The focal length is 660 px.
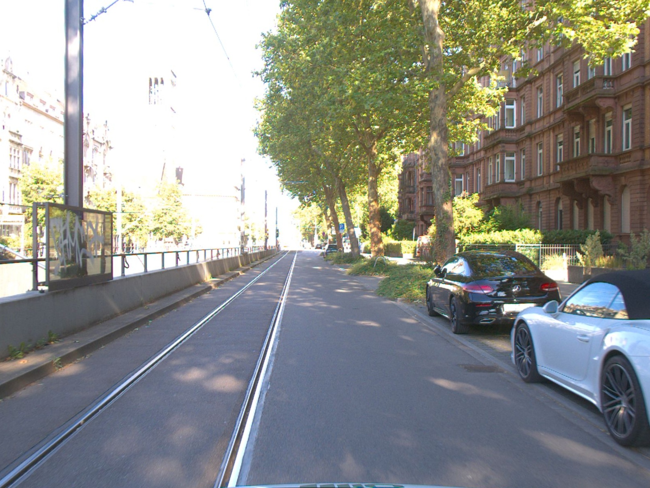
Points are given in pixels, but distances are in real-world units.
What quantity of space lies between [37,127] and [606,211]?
211 ft

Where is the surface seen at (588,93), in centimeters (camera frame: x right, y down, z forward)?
(1379, -749, 3448)

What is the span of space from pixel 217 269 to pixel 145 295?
1339 centimetres

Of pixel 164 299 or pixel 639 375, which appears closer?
pixel 639 375

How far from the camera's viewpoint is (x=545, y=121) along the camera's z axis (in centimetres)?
4349

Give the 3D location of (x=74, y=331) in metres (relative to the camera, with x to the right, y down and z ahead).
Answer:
(-3.83, 1.27, 9.97)

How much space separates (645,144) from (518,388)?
2762 centimetres

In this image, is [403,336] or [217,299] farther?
[217,299]

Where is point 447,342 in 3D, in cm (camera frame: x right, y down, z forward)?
(196, 152, 1060)

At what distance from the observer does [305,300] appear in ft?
59.0

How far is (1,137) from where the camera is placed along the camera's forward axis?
66.2 meters

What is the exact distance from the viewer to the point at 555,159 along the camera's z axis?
41929 mm

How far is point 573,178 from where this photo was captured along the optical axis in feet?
117

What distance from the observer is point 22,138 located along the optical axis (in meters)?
71.7

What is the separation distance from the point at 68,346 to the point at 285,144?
43716 millimetres

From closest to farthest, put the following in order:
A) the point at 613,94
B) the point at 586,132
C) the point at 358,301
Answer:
the point at 358,301
the point at 613,94
the point at 586,132

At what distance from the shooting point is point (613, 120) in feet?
110

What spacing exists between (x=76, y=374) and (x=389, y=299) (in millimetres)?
12028

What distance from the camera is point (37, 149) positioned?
75808 mm

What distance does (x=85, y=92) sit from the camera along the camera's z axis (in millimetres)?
10621

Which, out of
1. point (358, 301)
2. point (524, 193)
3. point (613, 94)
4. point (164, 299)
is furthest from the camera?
point (524, 193)

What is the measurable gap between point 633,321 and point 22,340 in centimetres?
687

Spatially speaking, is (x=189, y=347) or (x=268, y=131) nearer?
(x=189, y=347)
